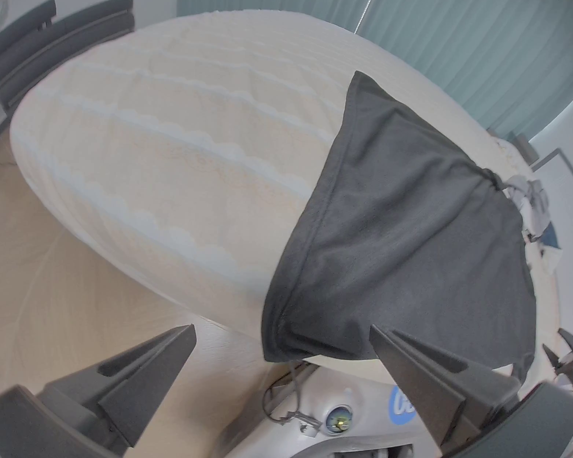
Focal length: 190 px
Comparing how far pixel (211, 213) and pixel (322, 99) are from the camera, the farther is pixel (322, 99).
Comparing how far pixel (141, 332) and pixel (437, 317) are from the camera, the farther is pixel (141, 332).
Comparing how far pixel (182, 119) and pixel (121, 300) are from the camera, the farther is pixel (121, 300).
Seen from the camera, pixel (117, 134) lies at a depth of 4.7 inches.
